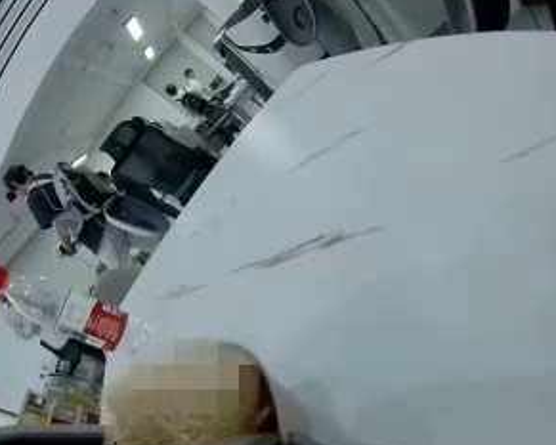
<question>What distance separates the spot at (x=304, y=104) from the camera, in centimetres? Say it as you would aloud.</question>
<answer>Forty-two centimetres.</answer>
<question>How much depth separates the spot at (x=182, y=396) from the spot at (x=375, y=153), in centimetres? Say it as you would aloud.</question>
<answer>Thirteen centimetres.</answer>
<question>In terms of depth, which comes first from the camera: the spot at (x=451, y=321) or the spot at (x=306, y=325)?</question>
<answer>The spot at (x=451, y=321).</answer>
<question>With the spot at (x=220, y=339) as zero, what's the depth of the spot at (x=134, y=182), in centimetres? Say it as you would aloud.</question>
<answer>One hundred forty-six centimetres.</answer>
<question>Please estimate how far the spot at (x=220, y=339) lies from the spot at (x=375, y=153). In centimetres, please. Say it as you would aloud.</question>
<answer>Twenty-one centimetres.</answer>
